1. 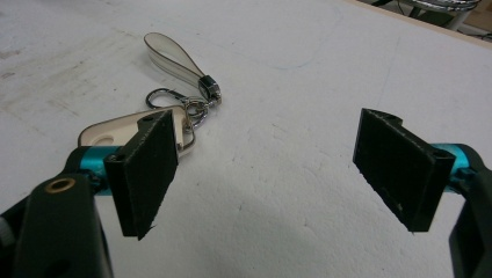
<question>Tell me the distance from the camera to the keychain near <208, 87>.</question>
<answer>About 181 mm.</answer>
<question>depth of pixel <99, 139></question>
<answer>About 152 mm.</answer>
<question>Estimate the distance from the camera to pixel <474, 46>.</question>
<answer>About 286 mm.</answer>
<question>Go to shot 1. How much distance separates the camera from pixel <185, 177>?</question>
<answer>About 151 mm.</answer>
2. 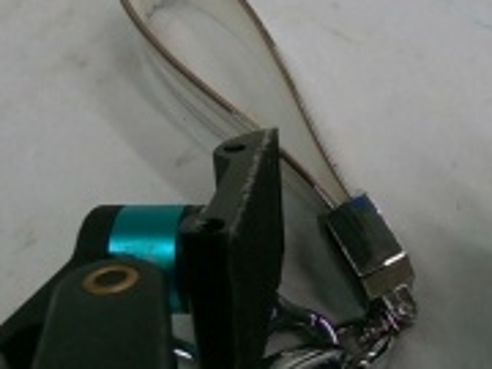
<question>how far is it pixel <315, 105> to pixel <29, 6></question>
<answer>About 70 mm.</answer>
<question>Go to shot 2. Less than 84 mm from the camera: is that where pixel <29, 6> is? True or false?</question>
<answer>False.</answer>
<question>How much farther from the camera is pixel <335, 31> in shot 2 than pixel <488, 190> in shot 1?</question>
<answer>68 mm.</answer>
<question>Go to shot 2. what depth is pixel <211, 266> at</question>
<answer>About 70 mm.</answer>
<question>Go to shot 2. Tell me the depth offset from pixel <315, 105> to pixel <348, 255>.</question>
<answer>About -34 mm.</answer>
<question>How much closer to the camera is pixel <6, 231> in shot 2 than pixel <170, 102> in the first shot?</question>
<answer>72 mm.</answer>
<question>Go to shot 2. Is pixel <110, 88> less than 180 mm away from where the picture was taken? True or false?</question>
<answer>True.</answer>
